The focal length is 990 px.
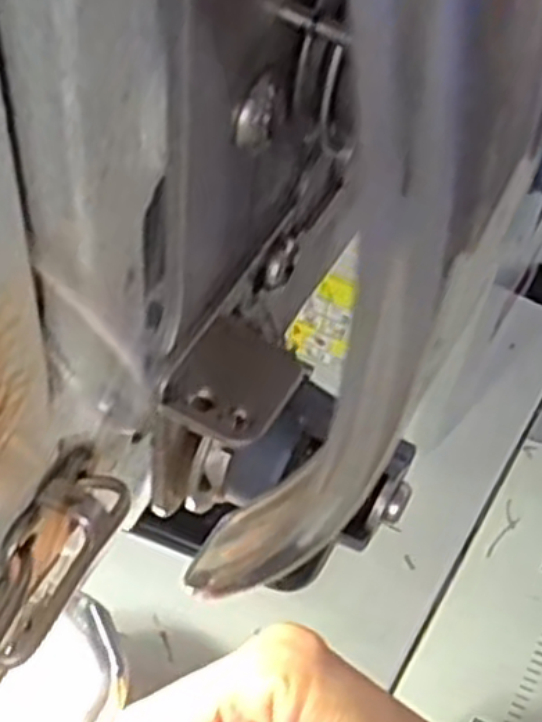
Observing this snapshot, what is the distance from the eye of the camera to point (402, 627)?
46.3 centimetres

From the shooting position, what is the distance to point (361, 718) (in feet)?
0.809

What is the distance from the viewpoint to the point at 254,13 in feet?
0.353

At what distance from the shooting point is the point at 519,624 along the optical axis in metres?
0.463

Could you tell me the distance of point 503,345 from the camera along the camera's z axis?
57.5cm
